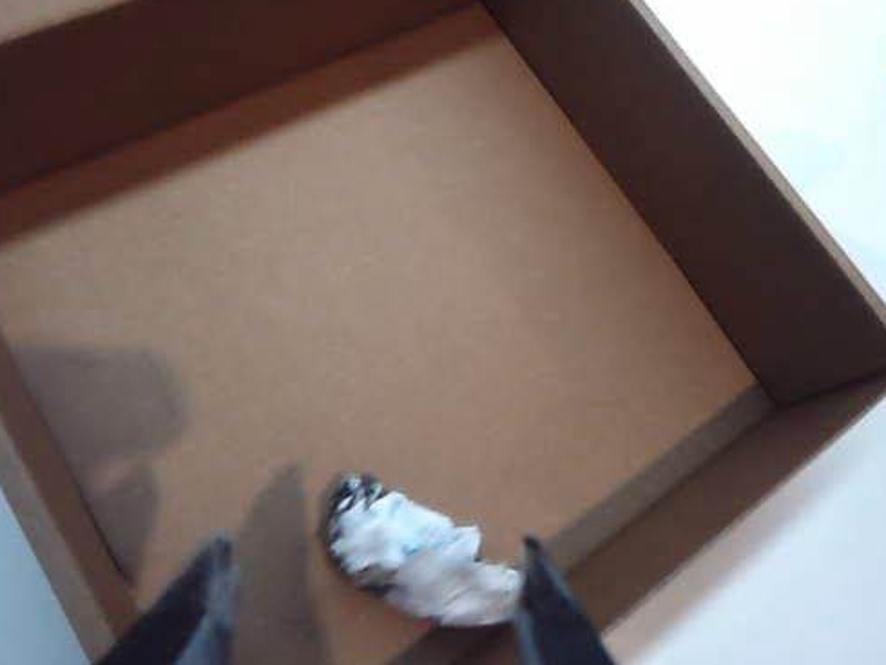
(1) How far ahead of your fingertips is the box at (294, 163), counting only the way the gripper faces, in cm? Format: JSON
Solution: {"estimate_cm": 18.2}
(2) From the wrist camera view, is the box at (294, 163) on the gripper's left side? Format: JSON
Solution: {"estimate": true}
